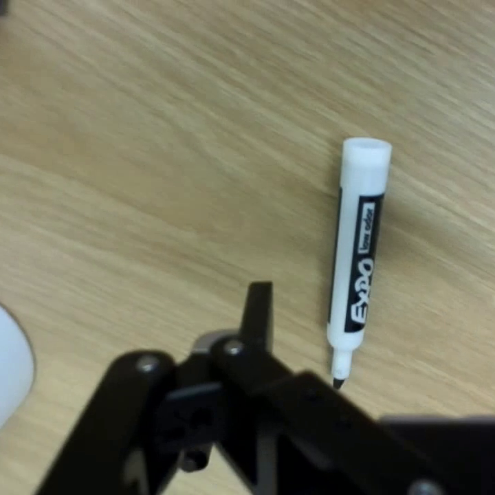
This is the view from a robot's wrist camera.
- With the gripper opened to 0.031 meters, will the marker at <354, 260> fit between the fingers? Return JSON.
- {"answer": true}
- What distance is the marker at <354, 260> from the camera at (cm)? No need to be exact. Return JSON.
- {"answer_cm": 21}
